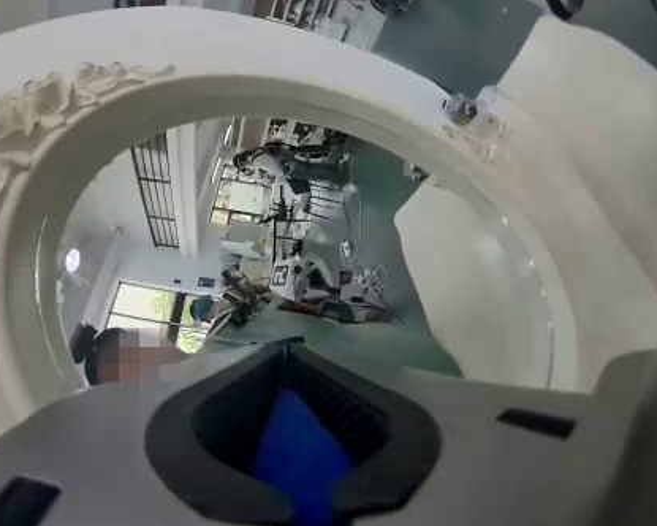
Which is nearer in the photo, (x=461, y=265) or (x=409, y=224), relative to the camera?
(x=461, y=265)

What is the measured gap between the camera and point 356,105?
32.7 cm

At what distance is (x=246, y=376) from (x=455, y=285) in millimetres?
724

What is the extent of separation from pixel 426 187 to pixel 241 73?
749 mm

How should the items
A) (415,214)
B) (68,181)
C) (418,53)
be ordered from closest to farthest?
(68,181), (415,214), (418,53)

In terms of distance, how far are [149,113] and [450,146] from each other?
1.449ft

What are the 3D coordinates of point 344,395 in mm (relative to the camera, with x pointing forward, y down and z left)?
(82, 47, -7)

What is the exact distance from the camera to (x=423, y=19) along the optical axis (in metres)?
1.643

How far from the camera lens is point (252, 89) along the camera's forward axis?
0.827 ft

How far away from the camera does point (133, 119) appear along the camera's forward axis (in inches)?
6.19

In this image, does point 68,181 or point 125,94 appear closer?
point 68,181

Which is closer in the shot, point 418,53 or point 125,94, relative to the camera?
point 125,94

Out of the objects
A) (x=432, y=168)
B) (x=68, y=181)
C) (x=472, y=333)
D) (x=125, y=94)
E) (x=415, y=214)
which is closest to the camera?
(x=68, y=181)

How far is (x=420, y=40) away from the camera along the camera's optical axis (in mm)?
1728

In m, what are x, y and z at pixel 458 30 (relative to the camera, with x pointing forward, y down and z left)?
(1.319, -1.772, -1.156)

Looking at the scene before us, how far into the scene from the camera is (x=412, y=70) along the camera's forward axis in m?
1.891

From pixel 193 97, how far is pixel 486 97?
70.3 centimetres

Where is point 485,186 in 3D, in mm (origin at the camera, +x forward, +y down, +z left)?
(381, -124, -279)

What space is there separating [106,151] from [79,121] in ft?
0.134

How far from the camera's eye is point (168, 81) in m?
0.168

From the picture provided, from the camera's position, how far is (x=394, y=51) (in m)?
2.121

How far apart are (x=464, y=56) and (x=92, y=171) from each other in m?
2.256

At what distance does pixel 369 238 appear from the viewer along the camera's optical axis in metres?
2.697
